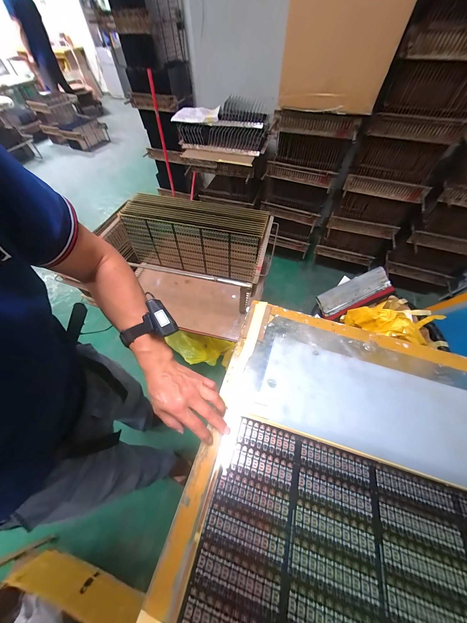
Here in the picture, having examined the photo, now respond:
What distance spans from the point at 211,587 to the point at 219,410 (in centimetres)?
20.2

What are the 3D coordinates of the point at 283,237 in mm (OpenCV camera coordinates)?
(411, -604, 1685)

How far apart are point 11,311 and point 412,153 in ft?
5.340

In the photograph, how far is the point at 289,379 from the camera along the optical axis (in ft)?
1.384

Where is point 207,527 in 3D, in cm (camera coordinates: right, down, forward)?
(-3.7, 30.6, 29.2)

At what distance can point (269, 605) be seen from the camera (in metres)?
0.251

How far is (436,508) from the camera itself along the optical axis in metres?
0.308

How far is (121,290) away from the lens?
0.360 meters

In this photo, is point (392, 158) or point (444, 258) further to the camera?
point (444, 258)

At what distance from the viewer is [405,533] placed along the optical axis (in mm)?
291

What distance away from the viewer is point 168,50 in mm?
1379

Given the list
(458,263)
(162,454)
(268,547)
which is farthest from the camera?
(458,263)

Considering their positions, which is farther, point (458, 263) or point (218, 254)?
point (458, 263)

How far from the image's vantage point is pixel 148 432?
3.671ft

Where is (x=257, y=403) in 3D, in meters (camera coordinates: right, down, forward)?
(0.047, 0.178, 0.397)

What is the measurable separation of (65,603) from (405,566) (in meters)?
0.971

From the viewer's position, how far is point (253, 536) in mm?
287

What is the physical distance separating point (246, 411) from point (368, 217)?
1525 millimetres

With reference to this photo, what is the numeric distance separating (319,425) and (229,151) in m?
1.472

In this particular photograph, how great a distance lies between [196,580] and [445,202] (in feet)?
5.789

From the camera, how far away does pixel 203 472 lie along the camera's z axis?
33.7cm

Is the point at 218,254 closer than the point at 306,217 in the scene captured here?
Yes

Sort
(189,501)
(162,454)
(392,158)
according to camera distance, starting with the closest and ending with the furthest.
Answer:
(189,501) → (162,454) → (392,158)
